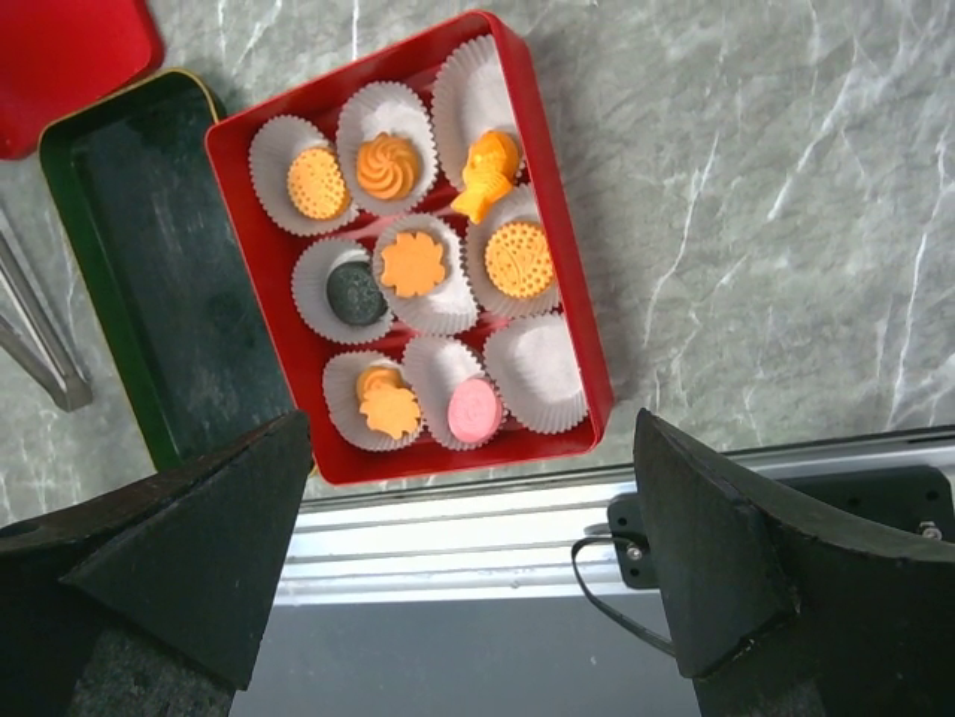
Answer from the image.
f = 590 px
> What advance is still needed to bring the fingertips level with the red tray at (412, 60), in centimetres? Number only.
26.4
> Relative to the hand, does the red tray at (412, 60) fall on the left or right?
left
